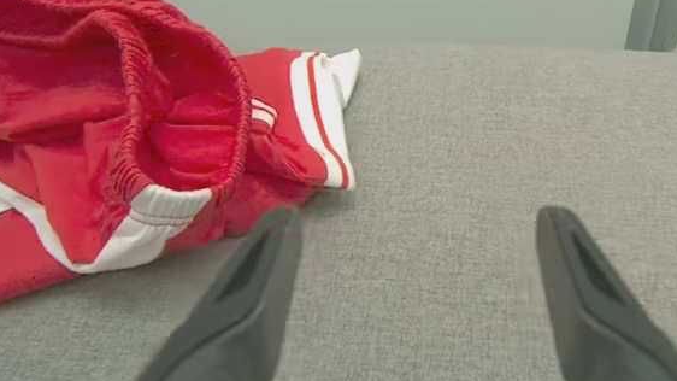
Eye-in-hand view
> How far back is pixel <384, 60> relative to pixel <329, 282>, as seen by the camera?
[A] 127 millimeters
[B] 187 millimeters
B
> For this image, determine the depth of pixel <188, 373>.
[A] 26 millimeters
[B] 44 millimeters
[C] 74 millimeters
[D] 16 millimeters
C
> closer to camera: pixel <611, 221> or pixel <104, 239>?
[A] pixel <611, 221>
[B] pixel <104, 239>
B
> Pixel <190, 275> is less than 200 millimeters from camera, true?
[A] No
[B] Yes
A
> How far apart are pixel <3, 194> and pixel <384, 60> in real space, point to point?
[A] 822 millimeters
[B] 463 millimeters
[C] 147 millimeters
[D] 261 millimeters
D
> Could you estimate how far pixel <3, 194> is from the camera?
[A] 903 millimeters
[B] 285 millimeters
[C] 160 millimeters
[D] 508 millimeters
B
